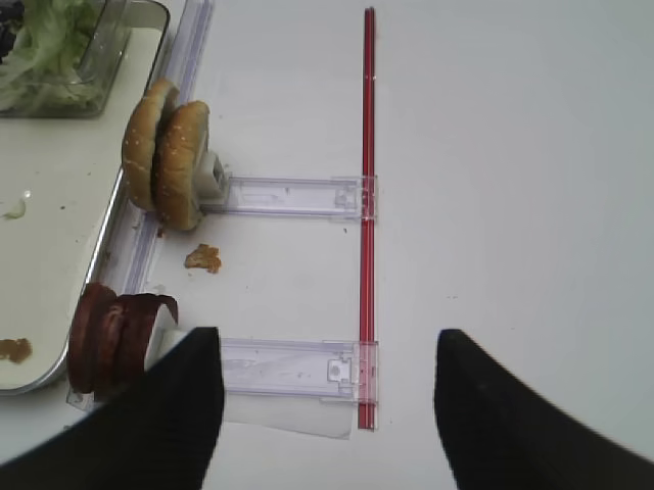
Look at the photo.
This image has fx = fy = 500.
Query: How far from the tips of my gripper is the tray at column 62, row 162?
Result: roughly 36.6 cm
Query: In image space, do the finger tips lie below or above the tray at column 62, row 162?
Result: below
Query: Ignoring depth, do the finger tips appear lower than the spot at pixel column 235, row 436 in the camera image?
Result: no
